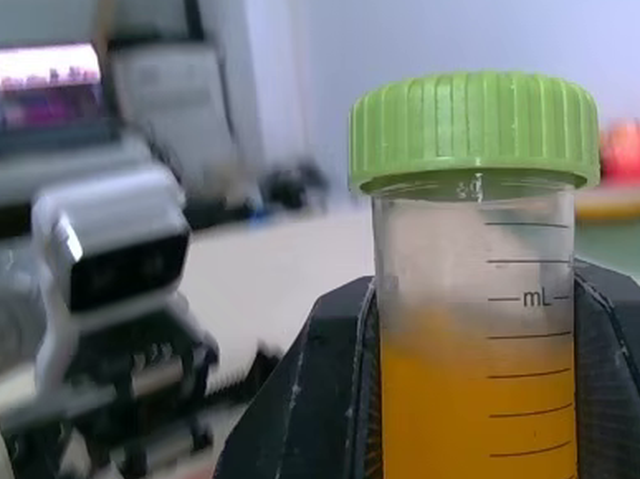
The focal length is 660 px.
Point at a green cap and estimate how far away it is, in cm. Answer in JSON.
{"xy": [453, 121], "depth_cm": 7.8}
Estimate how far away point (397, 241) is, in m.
0.09
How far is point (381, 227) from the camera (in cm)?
9.0
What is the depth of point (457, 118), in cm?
7.8
